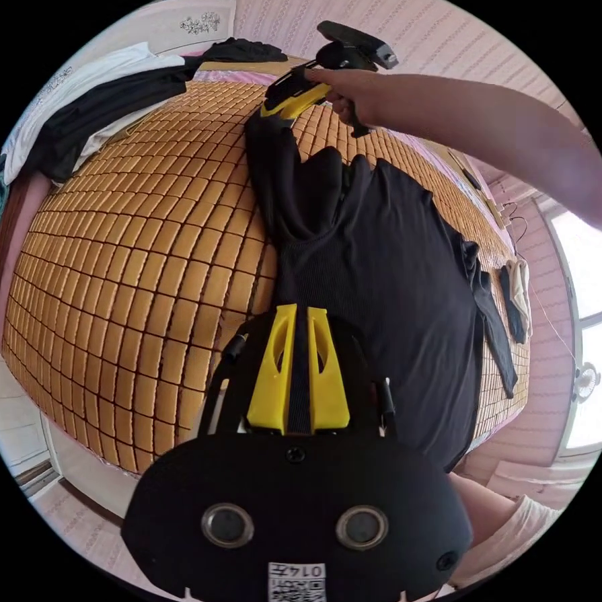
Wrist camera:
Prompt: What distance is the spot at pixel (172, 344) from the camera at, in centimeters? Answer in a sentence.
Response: Relative to the camera, the spot at pixel (172, 344) sits at a depth of 16.0 cm.

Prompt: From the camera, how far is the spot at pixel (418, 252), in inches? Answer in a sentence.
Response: The camera sees the spot at pixel (418, 252) at a depth of 11.9 in.

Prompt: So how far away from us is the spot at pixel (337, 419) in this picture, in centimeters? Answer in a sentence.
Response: Seen from the camera, the spot at pixel (337, 419) lies at a depth of 5.9 cm.

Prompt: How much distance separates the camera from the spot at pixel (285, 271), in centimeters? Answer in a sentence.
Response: Measured from the camera, the spot at pixel (285, 271) is 21.4 cm away.

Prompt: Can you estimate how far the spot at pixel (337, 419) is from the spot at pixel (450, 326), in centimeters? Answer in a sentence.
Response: The spot at pixel (337, 419) lies at a distance from the spot at pixel (450, 326) of about 35.3 cm.

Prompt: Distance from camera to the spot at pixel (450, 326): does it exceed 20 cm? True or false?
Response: true

